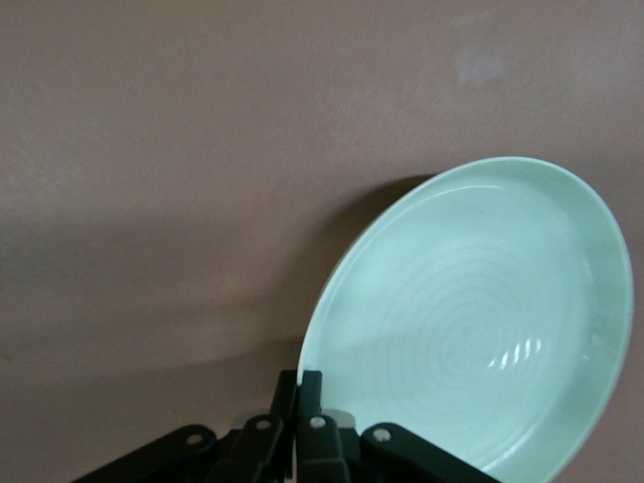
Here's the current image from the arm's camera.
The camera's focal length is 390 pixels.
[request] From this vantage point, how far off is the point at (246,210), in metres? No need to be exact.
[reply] 0.17 metres
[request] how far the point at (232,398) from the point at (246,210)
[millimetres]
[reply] 90 millimetres
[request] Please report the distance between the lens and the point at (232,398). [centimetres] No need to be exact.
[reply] 19 centimetres
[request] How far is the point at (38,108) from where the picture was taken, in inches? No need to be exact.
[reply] 6 inches
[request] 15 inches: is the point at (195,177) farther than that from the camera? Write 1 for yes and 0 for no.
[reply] 0
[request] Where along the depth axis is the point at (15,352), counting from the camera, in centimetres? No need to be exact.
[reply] 16 centimetres
